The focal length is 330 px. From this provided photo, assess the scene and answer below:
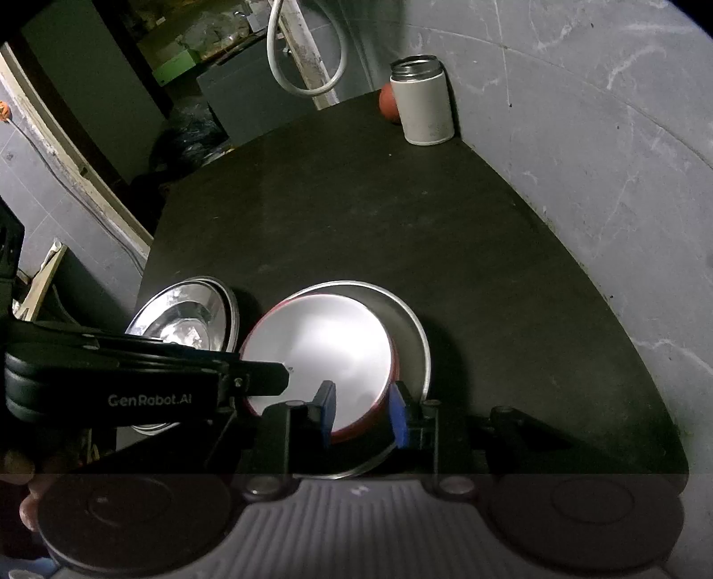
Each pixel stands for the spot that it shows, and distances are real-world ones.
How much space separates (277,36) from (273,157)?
69.4cm

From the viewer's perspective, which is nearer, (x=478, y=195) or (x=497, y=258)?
(x=497, y=258)

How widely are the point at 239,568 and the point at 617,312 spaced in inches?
10.59

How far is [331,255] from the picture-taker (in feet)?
1.025

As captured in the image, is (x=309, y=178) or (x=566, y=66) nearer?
(x=566, y=66)

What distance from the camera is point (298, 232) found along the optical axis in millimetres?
347

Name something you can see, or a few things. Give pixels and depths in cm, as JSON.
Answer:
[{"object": "white canister", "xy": [424, 107], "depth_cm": 33.0}]

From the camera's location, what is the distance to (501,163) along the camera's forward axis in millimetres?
301

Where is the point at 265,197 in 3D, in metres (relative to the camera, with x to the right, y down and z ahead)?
(-0.129, -0.146, 0.413)

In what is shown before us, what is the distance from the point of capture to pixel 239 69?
33.84 inches

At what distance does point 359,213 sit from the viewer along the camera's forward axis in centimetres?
33.5

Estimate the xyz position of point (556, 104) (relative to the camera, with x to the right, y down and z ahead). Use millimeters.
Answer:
(137, -143, 171)

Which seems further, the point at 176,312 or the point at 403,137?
the point at 403,137

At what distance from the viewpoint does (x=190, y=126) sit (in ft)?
4.681

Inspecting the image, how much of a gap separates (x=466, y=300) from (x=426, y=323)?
36mm

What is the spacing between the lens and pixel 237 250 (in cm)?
36.6

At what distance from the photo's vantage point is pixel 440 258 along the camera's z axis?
0.273 meters

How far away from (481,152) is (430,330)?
0.768 ft
